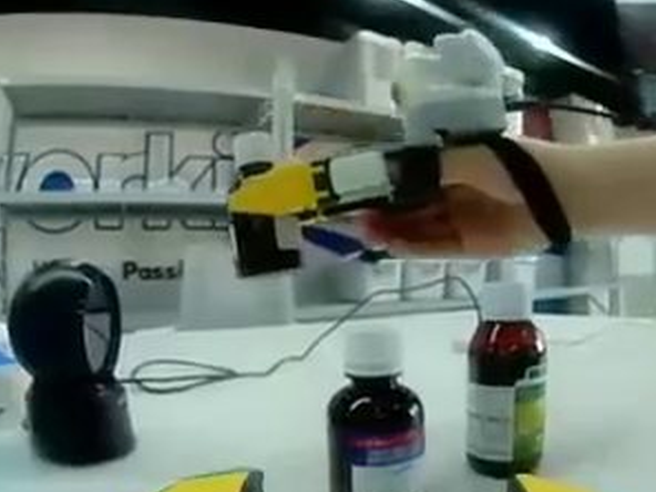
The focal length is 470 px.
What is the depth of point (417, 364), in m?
0.586
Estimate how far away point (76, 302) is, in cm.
26.2
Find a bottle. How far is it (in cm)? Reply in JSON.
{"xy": [377, 415], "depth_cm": 20.0}
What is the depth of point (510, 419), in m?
0.250
